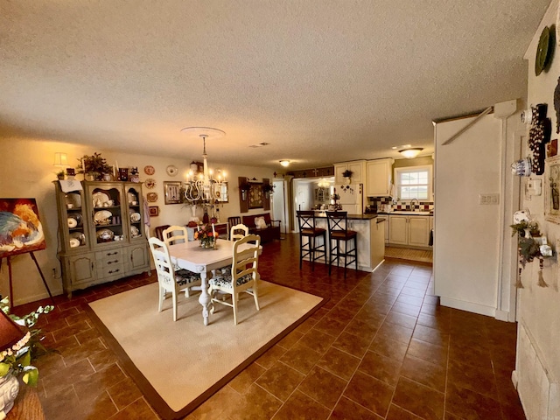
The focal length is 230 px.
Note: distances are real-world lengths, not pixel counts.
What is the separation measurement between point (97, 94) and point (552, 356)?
131 inches

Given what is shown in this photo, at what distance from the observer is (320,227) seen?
4477 mm

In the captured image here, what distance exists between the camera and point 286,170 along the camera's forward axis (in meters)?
7.68

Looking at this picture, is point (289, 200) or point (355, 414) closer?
point (355, 414)

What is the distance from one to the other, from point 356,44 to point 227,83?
0.94 meters

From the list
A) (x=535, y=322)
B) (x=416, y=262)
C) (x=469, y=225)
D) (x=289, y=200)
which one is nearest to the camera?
(x=535, y=322)

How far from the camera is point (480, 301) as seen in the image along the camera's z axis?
2.60 m

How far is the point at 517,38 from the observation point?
1.31 metres

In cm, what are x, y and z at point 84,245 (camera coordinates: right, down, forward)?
(-302, 55, 349)

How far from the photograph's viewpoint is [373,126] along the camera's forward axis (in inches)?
116

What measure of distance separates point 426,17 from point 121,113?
2.55 meters

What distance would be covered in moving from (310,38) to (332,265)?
3866 millimetres

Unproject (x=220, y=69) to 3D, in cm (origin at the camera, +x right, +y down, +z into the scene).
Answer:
(-40, -95, 153)

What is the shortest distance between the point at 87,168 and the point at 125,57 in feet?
10.1

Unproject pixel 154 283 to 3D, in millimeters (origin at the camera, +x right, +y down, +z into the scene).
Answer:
(-2091, 1217, 3768)

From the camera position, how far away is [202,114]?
232 centimetres

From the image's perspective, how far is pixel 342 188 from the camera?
609 centimetres

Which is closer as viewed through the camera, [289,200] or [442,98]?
[442,98]

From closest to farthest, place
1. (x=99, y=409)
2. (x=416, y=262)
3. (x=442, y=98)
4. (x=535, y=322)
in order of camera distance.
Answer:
(x=535, y=322) → (x=99, y=409) → (x=442, y=98) → (x=416, y=262)

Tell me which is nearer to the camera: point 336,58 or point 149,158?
point 336,58

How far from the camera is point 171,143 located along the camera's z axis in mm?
3482

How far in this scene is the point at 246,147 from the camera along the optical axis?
3.96 meters

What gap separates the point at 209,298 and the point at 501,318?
10.5ft
